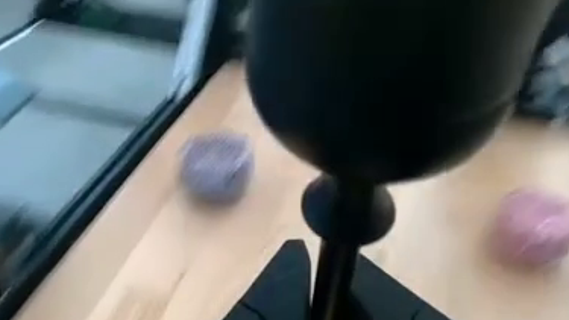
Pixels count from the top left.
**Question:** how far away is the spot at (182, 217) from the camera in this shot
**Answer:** In camera coordinates, the spot at (182, 217) has a depth of 0.409 m.

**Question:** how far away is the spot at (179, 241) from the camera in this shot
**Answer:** In camera coordinates, the spot at (179, 241) has a depth of 0.386 m.

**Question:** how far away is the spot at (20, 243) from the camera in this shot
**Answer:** In camera coordinates, the spot at (20, 243) has a depth of 0.347 m.

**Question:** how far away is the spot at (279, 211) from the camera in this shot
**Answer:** In camera coordinates, the spot at (279, 211) has a depth of 0.421 m.

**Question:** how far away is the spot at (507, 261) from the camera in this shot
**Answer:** In camera coordinates, the spot at (507, 261) has a depth of 0.390 m.

